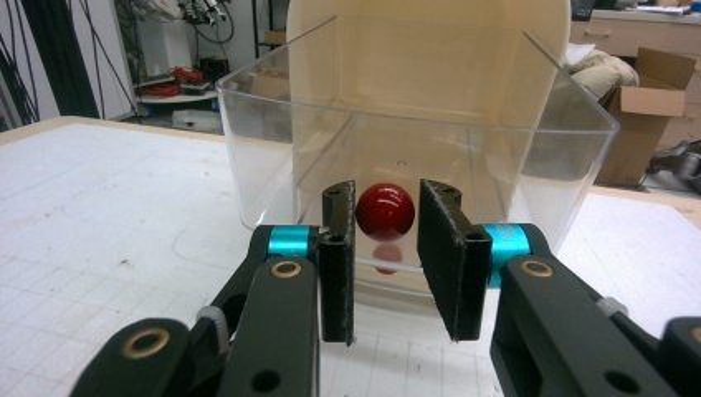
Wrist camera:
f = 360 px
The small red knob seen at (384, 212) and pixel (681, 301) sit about 29 centimeters from each other.
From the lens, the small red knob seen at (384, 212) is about 11 centimeters away.
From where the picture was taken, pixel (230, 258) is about 27 centimeters away.
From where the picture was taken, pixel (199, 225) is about 31 centimeters away.
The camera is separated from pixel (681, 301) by 26 centimeters.
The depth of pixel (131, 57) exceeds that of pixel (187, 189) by 200 centimeters.
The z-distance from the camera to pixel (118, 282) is 25 centimeters.
